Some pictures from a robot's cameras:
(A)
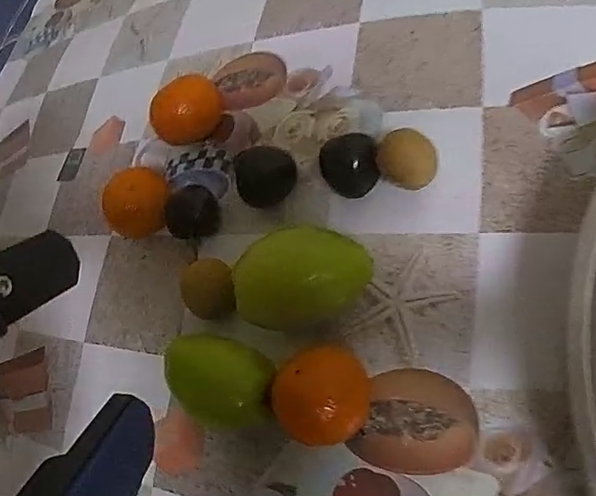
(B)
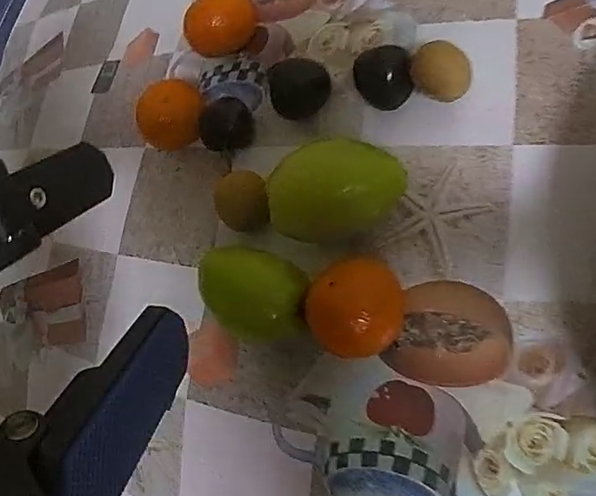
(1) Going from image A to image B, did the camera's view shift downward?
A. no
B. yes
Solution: B. yes
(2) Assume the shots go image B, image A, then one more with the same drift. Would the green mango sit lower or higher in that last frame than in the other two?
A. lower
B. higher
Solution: A. lower
